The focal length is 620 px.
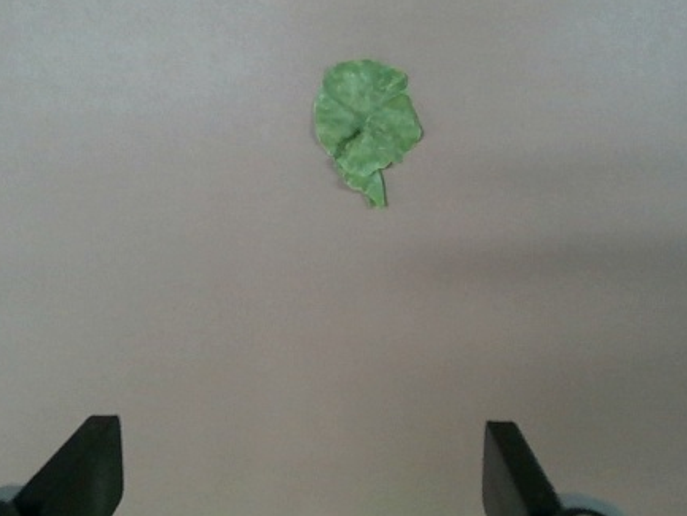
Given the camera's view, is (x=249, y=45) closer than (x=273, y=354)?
Yes

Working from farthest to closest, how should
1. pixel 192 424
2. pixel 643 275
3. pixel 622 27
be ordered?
pixel 192 424
pixel 643 275
pixel 622 27

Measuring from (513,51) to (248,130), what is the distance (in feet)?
0.903

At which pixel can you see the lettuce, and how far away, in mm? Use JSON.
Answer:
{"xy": [367, 124], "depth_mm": 610}

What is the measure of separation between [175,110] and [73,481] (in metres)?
0.535

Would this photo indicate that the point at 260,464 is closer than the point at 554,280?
No

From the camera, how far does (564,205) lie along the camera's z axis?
0.632m

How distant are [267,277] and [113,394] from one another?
22.2 cm

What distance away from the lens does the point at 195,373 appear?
2.241 ft

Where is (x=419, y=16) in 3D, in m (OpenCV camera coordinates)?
(0.074, -0.236, 0.587)

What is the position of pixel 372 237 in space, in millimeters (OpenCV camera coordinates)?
(30, -22, 643)

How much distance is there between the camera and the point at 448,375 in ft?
2.233

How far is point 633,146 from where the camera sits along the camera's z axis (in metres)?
0.617

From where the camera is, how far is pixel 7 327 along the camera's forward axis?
67.2cm

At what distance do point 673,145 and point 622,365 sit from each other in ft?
0.792

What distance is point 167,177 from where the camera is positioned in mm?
628

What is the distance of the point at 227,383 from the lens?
68.5cm

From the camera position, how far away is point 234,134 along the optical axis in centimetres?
61.7
